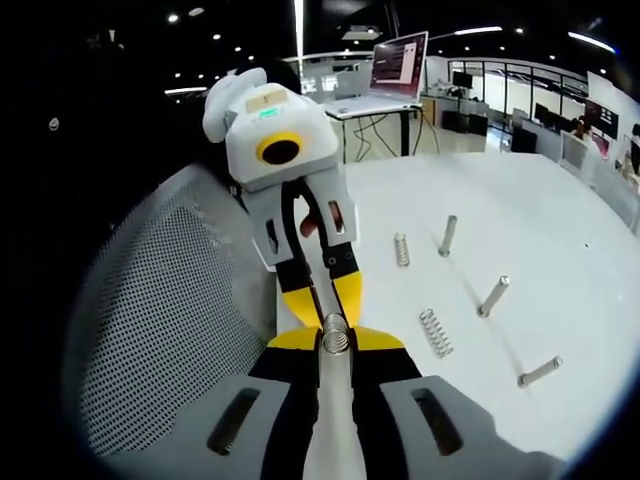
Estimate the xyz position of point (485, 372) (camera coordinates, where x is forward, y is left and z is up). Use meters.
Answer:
(0.126, -0.148, -0.128)

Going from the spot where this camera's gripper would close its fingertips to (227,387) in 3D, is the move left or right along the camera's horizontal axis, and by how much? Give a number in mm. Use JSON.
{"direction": "left", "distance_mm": 36}

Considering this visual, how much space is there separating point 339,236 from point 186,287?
0.148 m

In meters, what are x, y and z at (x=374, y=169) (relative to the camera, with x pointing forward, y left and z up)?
(0.500, -0.114, 0.167)

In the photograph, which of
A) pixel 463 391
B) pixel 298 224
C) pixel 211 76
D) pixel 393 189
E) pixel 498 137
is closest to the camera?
pixel 463 391

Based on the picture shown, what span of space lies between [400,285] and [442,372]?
0.112 metres

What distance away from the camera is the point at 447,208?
335 mm

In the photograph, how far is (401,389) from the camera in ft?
0.165

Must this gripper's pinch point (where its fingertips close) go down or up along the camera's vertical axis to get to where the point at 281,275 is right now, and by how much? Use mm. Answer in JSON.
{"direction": "up", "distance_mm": 34}

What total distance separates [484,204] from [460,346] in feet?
0.983

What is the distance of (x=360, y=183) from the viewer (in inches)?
17.53

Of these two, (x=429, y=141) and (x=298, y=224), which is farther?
(x=429, y=141)

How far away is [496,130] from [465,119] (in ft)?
3.296

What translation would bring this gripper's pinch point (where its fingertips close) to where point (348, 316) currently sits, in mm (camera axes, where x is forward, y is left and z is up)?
(19, -10, 5)

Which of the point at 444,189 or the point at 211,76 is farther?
the point at 211,76

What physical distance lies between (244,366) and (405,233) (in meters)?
0.270

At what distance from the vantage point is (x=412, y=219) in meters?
0.324

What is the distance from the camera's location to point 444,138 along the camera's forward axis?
3232 mm

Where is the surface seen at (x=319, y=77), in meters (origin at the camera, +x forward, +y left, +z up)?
(4.029, 0.214, 3.808)

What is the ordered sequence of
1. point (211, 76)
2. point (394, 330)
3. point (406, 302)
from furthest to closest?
point (211, 76), point (406, 302), point (394, 330)

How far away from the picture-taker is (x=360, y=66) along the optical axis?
3.709 meters

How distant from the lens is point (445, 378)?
0.447ft

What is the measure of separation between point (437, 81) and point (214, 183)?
19.214 feet

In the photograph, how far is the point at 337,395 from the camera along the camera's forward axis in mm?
146

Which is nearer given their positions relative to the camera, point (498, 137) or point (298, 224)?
point (298, 224)

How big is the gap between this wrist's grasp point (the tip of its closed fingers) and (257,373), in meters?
0.071

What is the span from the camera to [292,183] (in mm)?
159
